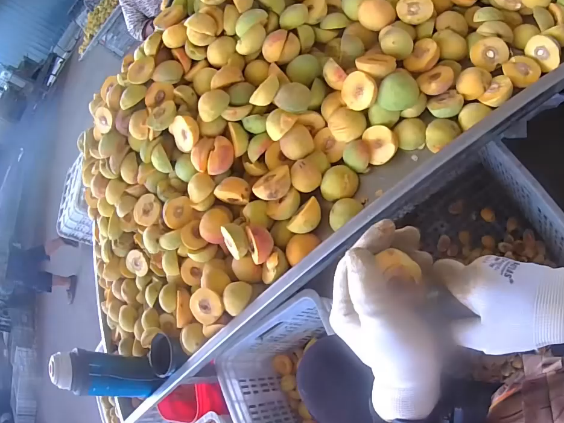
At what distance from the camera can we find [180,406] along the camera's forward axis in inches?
41.13

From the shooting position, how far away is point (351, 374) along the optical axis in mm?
413

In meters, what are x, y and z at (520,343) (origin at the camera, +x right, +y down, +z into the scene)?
(0.174, 0.098, 0.221)

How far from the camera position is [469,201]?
2.748 feet

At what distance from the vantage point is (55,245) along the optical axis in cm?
234.9

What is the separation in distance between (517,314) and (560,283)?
0.04m

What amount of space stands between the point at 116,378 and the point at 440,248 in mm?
825

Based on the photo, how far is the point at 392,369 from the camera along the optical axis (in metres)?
0.27

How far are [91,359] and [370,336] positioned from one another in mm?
675

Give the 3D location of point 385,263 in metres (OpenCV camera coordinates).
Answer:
(0.080, 0.040, 0.280)

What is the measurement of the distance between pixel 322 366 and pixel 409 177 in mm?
285

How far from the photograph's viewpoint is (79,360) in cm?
65.4

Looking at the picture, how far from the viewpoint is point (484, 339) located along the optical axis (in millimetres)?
242

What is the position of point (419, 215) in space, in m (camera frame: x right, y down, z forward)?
(0.364, 0.009, 0.941)

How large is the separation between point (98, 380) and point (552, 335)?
79.7 centimetres

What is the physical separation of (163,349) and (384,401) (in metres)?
0.60

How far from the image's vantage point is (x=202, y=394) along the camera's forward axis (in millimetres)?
925

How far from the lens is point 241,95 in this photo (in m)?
0.65
